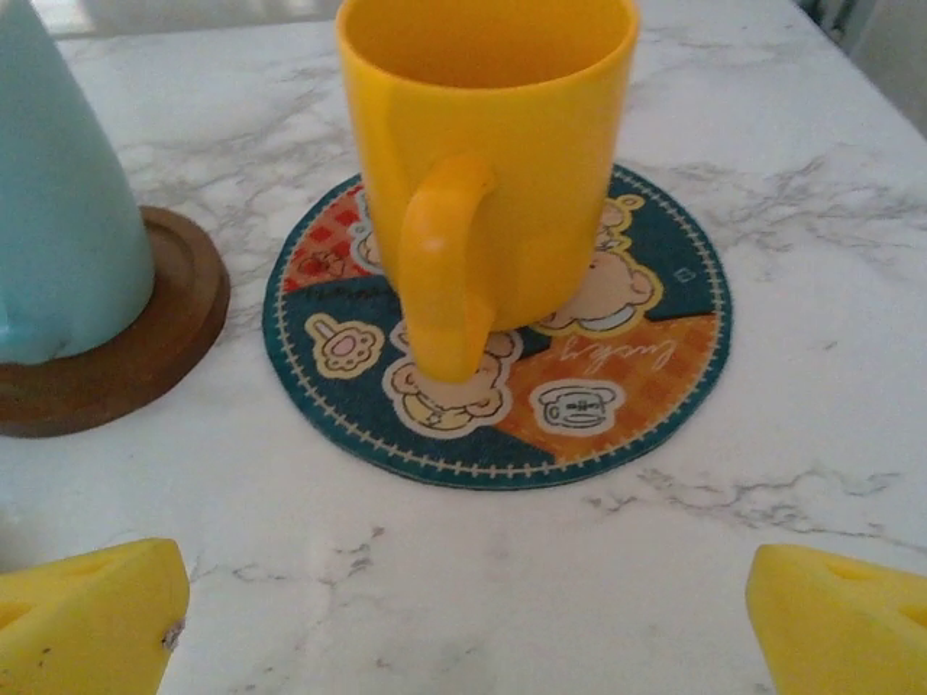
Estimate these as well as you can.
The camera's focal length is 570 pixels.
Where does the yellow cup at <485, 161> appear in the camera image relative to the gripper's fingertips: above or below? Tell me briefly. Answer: The yellow cup at <485, 161> appears above the gripper's fingertips in the camera image.
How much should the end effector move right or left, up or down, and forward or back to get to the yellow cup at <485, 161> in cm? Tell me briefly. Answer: Shift 0.4 centimetres right, 5.6 centimetres up and 7.6 centimetres forward.
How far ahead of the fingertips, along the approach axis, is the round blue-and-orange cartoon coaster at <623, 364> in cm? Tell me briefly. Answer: Around 11.2 centimetres to go.
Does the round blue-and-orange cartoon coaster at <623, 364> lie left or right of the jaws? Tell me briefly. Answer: Easy: right.
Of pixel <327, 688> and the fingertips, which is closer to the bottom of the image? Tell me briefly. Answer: Pixel <327, 688> is closer to the bottom edge than the fingertips.
